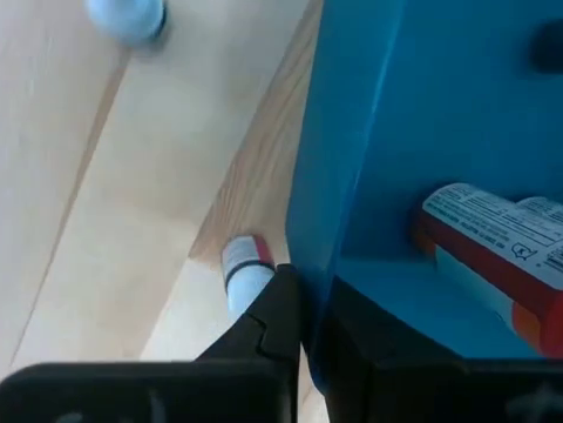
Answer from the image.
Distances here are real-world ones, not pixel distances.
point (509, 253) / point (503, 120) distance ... 60mm
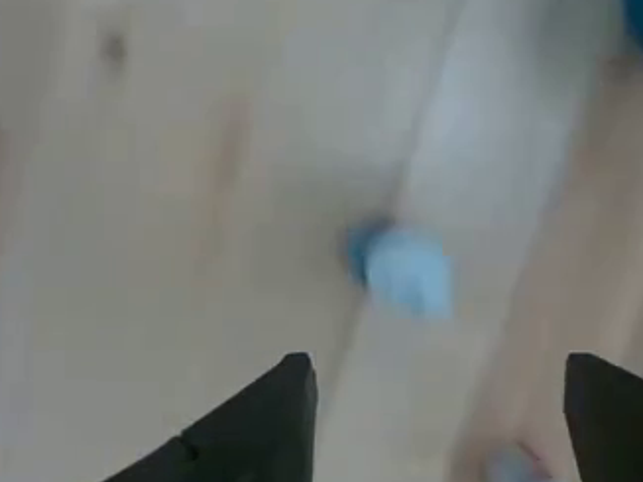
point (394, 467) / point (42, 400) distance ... 99mm
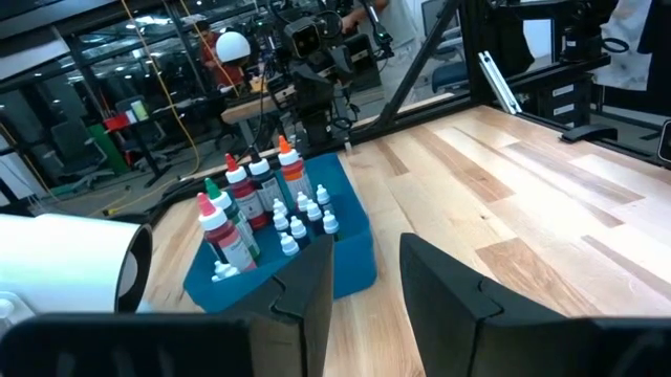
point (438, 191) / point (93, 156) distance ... 4130mm
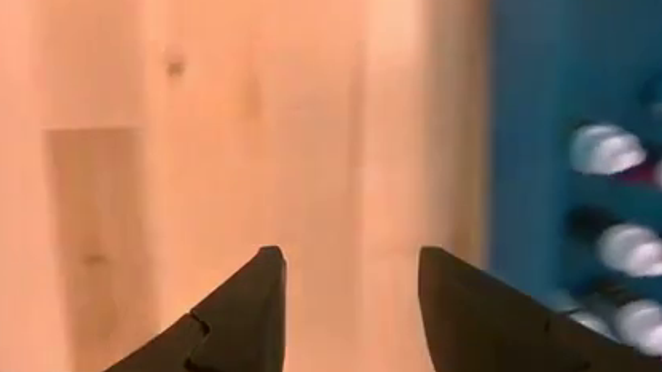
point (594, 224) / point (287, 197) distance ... 139mm
